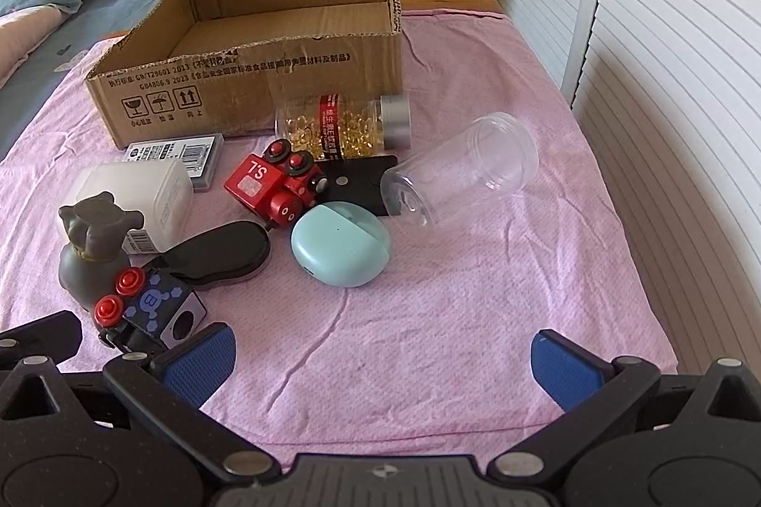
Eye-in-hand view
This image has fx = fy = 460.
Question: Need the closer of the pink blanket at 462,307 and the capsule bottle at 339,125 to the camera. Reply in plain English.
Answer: Measured from the camera, the closer of the pink blanket at 462,307 and the capsule bottle at 339,125 is the pink blanket.

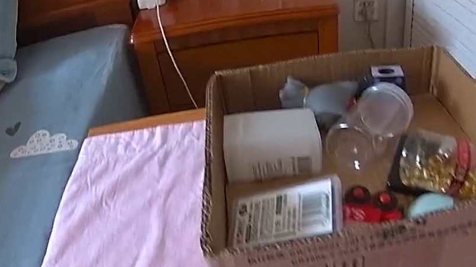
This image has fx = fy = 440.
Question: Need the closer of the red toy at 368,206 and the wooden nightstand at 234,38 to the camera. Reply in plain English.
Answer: Measured from the camera, the closer of the red toy at 368,206 and the wooden nightstand at 234,38 is the red toy.

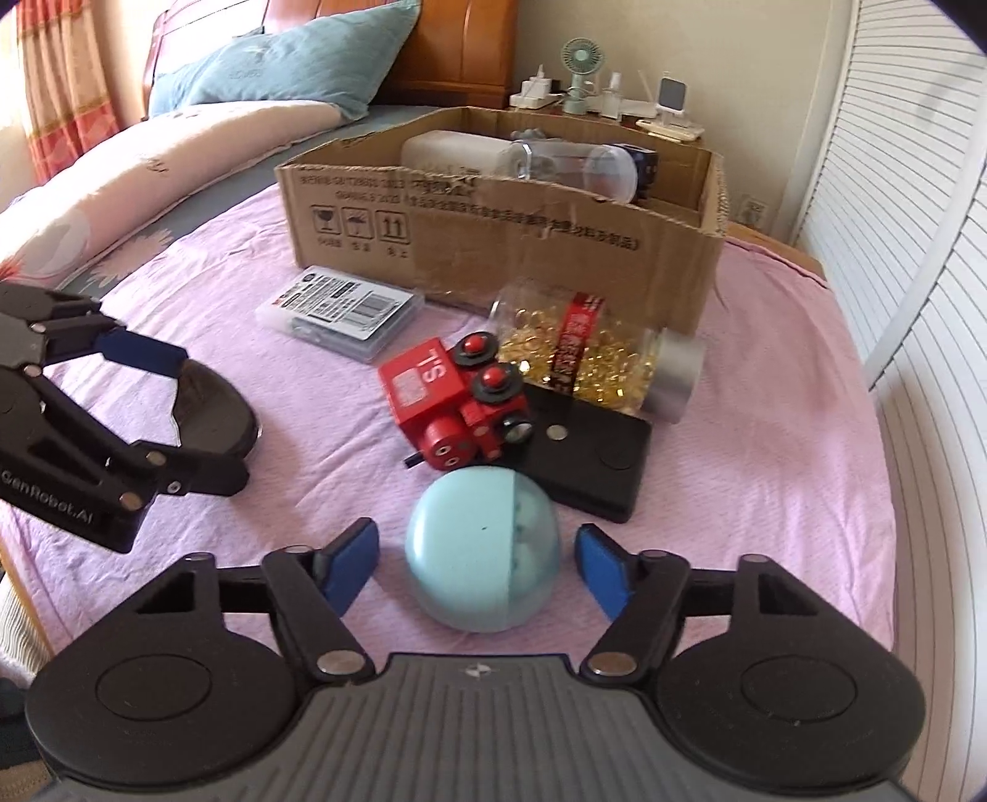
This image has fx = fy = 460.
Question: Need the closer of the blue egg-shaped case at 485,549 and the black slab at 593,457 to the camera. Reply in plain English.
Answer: Measured from the camera, the closer of the blue egg-shaped case at 485,549 and the black slab at 593,457 is the blue egg-shaped case.

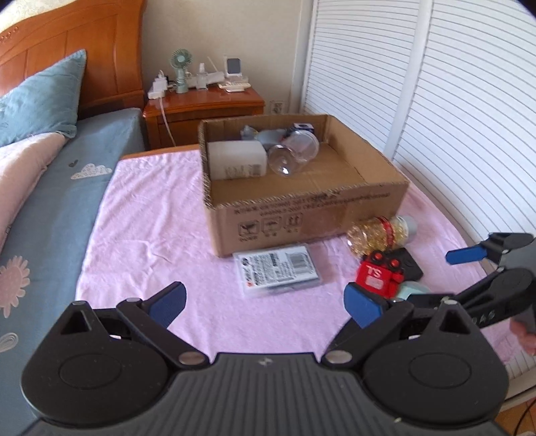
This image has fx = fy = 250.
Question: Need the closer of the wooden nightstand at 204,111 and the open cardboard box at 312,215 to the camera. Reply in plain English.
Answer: Measured from the camera, the closer of the wooden nightstand at 204,111 and the open cardboard box at 312,215 is the open cardboard box.

